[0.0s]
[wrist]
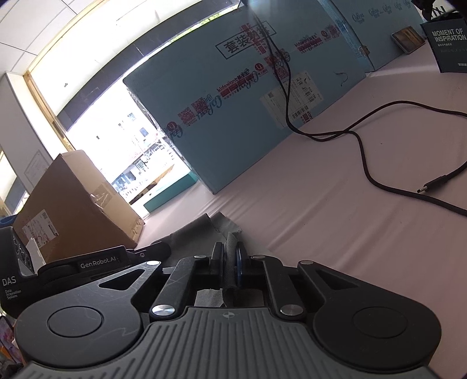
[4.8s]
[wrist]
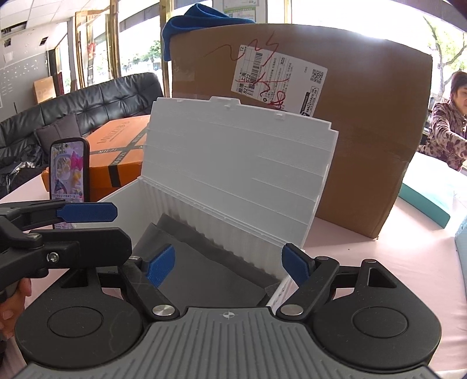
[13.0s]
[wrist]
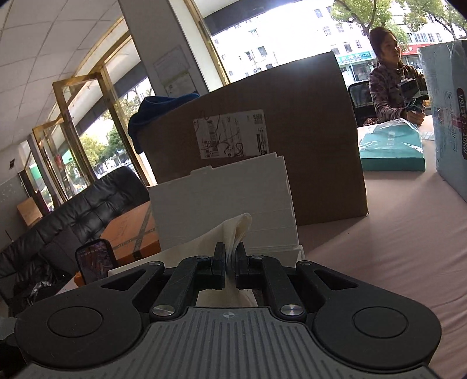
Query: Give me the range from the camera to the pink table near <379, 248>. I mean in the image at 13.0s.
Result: 26.5 centimetres
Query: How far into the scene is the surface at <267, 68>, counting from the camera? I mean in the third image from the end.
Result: 36.7 centimetres
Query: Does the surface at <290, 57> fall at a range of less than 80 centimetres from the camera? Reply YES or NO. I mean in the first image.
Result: YES
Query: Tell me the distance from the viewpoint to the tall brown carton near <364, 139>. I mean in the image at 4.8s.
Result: 23.1 centimetres
